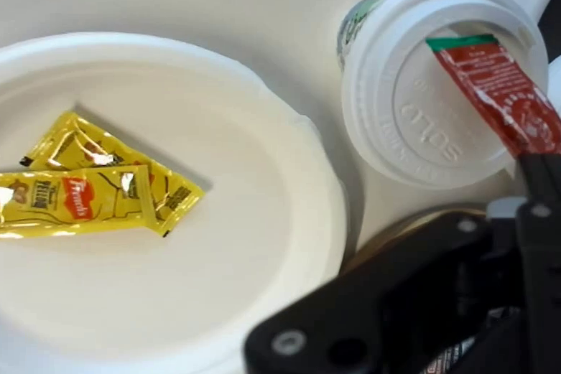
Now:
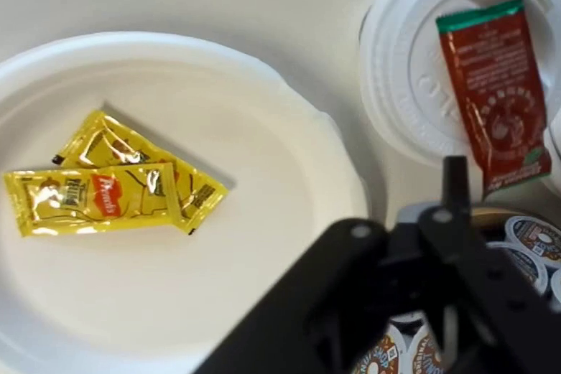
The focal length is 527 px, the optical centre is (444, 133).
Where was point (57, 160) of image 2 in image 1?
[25, 162]
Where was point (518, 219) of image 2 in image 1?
hidden
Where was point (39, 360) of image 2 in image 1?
[5, 365]
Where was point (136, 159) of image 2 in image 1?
[109, 161]
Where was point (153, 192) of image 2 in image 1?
[127, 194]
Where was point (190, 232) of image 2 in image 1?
[165, 234]
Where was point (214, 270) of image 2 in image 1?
[188, 272]
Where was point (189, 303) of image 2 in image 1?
[163, 305]
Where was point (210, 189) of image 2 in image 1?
[186, 191]
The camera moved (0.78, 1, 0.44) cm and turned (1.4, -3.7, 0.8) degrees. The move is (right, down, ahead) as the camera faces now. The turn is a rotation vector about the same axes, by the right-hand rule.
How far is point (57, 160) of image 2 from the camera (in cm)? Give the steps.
Match in image 1: (25, 162)
Lens distortion: small
With the camera's turn undone = (25, 162) rotated by (-1.4, 3.7, -0.8) degrees = (78, 179)
Shift in x = 78 - 57 = 21 px
Pixels from centre = 78 - 444 = -366 px
Depth = (focal length * move right - pixels from centre * move ahead) / shift = (527 * 0.78 - (-366) * 0.44) / 21 = (411.06 - (-161.04)) / 21 = 572.1 / 21 = 27.2 cm
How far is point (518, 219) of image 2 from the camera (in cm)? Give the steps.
Match in image 1: hidden, so can't triangulate
Depth: about 33.8 cm
